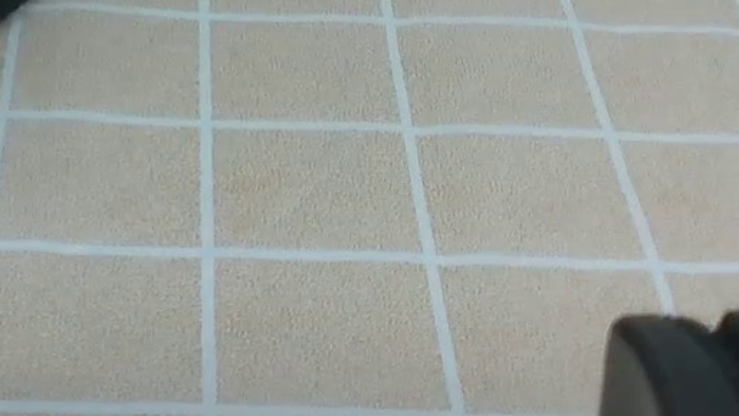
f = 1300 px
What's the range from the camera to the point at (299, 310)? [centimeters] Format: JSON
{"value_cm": 27.1}
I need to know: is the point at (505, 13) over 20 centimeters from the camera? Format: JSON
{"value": true}
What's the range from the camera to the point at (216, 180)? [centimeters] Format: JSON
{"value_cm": 29.1}
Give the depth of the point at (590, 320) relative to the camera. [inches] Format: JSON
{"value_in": 11.0}
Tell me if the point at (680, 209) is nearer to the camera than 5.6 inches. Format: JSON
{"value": false}
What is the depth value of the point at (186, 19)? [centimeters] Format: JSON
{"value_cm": 32.6}
